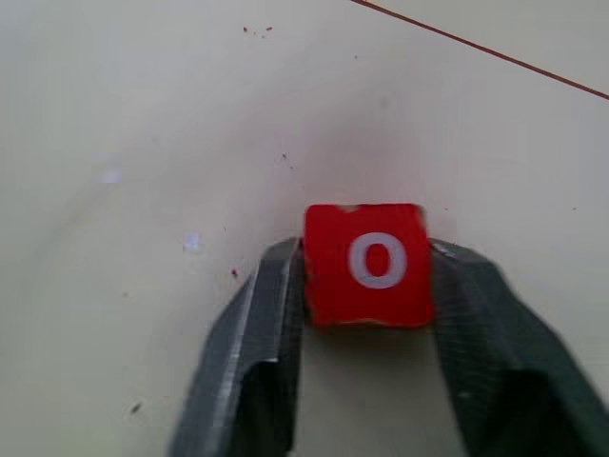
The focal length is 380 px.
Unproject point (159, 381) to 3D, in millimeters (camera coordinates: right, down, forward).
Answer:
(-35, 38, 92)

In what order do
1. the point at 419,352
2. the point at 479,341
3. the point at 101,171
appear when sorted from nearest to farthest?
the point at 479,341 < the point at 419,352 < the point at 101,171

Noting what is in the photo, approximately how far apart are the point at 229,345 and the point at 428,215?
0.07 meters

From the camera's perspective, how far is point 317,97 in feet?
0.39

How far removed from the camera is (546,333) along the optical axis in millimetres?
64

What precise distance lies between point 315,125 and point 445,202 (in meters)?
0.04

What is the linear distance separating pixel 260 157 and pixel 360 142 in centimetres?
3.1

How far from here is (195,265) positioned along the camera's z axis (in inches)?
4.04

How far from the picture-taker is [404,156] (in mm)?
111

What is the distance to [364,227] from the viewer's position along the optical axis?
9.8cm

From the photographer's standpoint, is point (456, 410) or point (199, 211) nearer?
point (456, 410)

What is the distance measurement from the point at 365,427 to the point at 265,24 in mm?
128

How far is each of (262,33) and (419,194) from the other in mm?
78

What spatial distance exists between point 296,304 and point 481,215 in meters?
0.06

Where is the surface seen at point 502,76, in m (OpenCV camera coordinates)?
(0.066, -0.049, 0.120)

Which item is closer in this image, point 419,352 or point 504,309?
point 504,309

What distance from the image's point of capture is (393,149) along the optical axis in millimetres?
112

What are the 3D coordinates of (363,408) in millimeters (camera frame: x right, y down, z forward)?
(14, 40, 83)

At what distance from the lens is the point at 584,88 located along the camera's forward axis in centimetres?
11.9

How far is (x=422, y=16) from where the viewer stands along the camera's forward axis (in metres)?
0.13

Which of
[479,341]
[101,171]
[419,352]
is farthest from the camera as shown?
[101,171]

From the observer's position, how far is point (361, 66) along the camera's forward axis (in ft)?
0.41

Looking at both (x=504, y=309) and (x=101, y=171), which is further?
(x=101, y=171)
